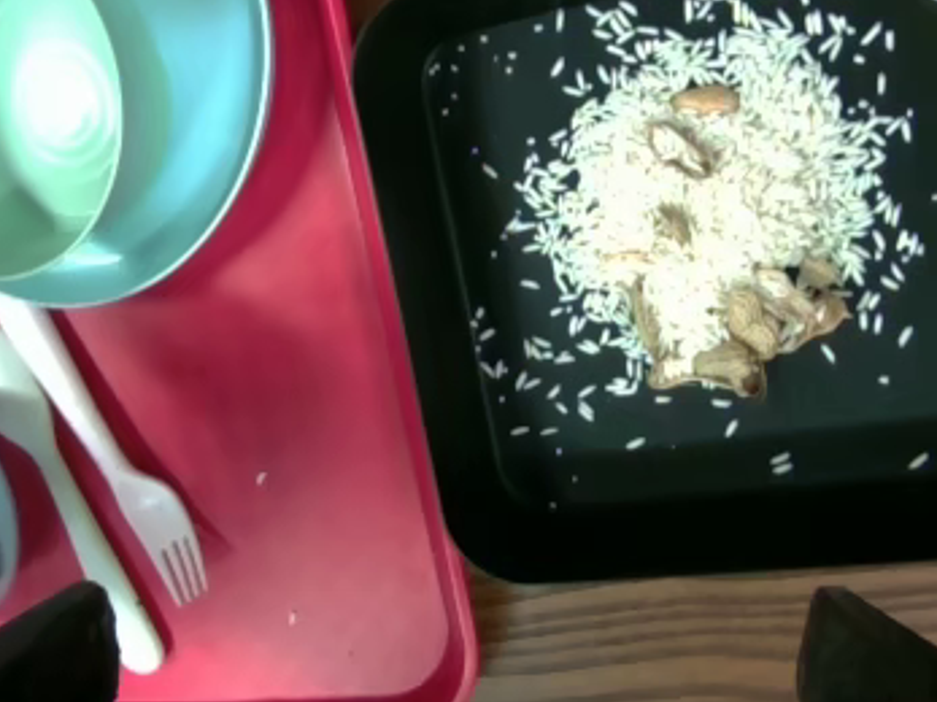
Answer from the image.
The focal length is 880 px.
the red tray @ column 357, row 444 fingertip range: 23 cm
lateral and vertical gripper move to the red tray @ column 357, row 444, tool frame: left by 4 cm, then down by 11 cm
